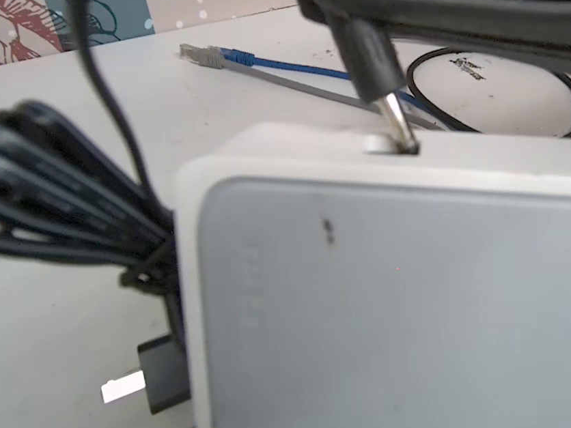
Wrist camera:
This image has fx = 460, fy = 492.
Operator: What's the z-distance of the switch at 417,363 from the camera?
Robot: The camera is 6.8 centimetres from the switch at 417,363.
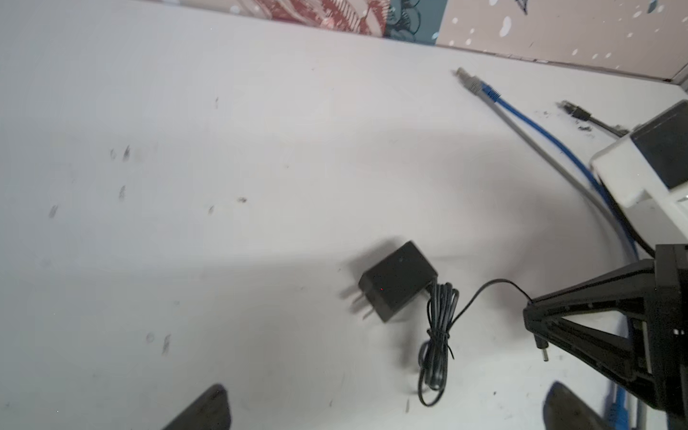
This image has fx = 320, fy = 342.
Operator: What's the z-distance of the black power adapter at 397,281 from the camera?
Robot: The camera is 23.3 centimetres from the black power adapter at 397,281.
